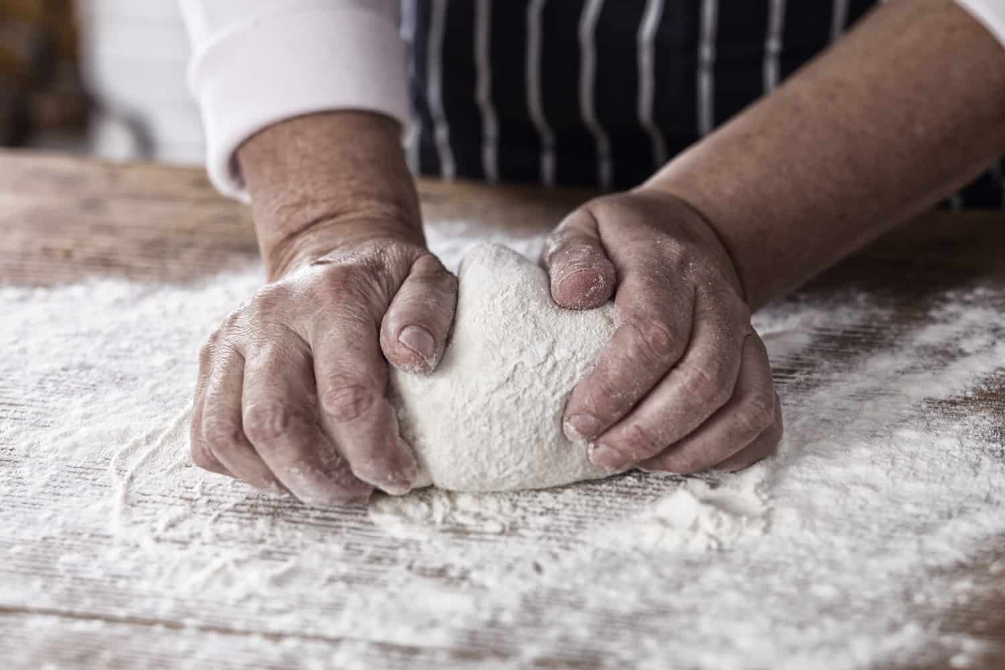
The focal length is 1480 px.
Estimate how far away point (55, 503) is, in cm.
57.6
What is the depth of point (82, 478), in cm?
59.1
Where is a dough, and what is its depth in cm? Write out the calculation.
Position in the image: (502, 382)
Opposite edges: (474, 489), (534, 264)
Size in the image = sqrt((534 - 474)**2 + (489 - 264)**2) = 233 px
Real size ~ 9.0 cm
Depth = focal length * real size / size in the image = 1480 * 9.0 / 233 = 57.2 cm
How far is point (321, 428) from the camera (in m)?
0.560
